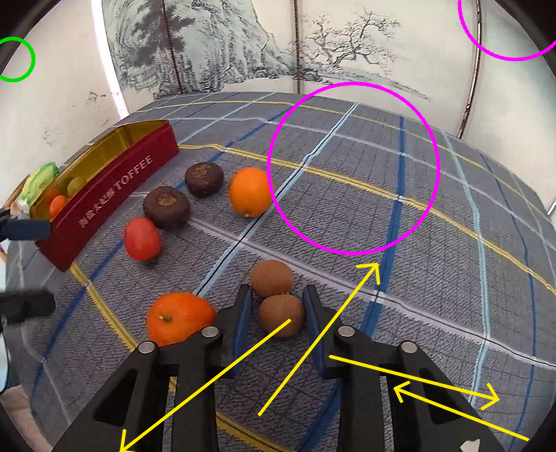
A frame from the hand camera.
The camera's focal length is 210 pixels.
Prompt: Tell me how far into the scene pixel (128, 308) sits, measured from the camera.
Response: 12.4 cm

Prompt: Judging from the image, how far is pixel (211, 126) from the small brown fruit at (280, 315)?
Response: 33.7 cm

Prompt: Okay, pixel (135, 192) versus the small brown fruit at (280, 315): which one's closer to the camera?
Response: The small brown fruit at (280, 315)

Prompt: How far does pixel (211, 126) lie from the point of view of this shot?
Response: 32.1 cm

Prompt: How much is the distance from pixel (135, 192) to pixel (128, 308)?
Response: 15.4 cm

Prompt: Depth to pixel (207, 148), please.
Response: 25.6 cm

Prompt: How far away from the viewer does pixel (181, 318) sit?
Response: 9.0 cm

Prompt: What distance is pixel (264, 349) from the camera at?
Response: 10.9 cm

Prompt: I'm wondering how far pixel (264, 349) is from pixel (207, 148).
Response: 24.8 cm

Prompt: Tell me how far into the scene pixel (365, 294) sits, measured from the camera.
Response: 12.6 cm

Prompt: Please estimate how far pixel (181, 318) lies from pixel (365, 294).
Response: 10.9 cm

